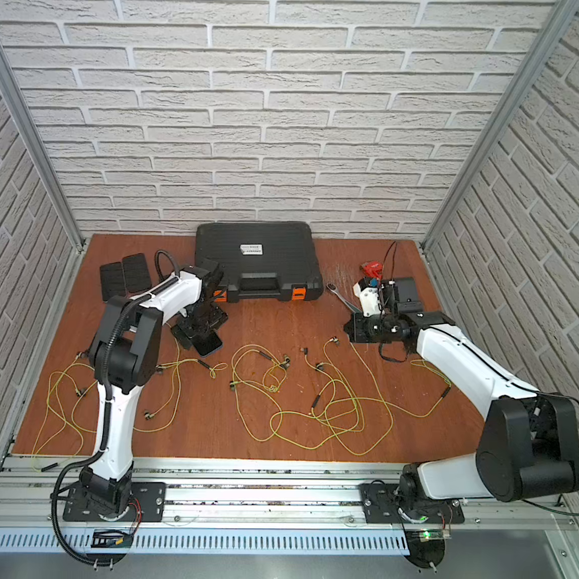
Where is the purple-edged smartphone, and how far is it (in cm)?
(112, 277), 113.2 cm
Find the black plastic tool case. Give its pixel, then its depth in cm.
(252, 256), 109.9 cm
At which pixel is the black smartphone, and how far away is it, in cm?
(136, 278), 115.1 cm
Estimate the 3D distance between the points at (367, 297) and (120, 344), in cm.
54.5
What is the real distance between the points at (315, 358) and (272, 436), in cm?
23.8
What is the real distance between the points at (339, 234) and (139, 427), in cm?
86.3
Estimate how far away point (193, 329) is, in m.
0.899
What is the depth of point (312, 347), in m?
0.991
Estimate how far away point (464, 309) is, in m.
1.080
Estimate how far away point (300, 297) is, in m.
1.046
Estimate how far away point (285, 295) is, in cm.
104.8
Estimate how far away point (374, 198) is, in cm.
114.8
